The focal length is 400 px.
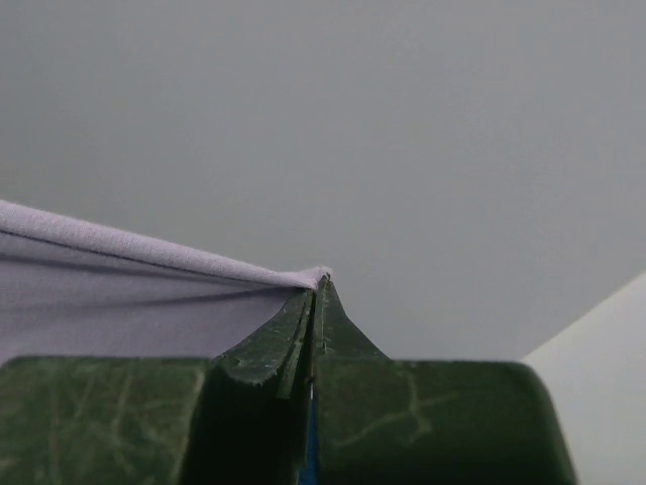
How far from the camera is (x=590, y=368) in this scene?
0.398 metres

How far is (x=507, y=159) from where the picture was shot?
31.8 cm

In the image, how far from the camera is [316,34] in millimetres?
276

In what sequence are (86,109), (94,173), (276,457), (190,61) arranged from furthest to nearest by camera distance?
(94,173), (86,109), (190,61), (276,457)

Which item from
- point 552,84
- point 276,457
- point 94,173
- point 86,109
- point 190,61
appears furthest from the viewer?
point 94,173

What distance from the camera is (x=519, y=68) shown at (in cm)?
27.4

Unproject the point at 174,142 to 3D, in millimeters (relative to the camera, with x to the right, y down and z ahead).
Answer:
(-138, -86, 348)

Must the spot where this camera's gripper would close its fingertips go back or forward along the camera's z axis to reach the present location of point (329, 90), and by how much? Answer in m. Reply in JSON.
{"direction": "forward", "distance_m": 0.150}

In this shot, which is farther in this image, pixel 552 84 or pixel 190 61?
pixel 190 61

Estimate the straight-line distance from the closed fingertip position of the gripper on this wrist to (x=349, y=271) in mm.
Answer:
277

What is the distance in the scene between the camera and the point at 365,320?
471mm

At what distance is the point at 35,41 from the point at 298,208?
0.802 ft

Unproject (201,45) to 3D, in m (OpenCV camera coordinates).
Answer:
(-0.098, -0.146, 0.297)

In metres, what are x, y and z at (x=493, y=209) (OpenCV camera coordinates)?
(0.144, -0.028, 0.352)

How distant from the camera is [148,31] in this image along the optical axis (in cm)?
29.3

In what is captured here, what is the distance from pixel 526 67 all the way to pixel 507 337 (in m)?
0.310

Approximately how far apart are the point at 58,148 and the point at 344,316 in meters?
0.374

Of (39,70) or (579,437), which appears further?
(579,437)

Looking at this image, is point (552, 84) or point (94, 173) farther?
point (94, 173)

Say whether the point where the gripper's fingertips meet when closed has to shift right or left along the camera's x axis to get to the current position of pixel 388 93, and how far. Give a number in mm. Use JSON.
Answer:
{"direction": "right", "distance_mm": 48}

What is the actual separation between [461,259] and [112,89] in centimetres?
35.0

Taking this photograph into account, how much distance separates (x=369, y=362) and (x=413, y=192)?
1.078 ft

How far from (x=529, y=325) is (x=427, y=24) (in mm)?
341

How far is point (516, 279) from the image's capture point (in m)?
0.405

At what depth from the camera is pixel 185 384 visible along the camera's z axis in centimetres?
3.3

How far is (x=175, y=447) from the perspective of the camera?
0.099 ft

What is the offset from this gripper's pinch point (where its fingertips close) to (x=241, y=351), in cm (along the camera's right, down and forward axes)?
(-1.4, 0.5, -6.5)
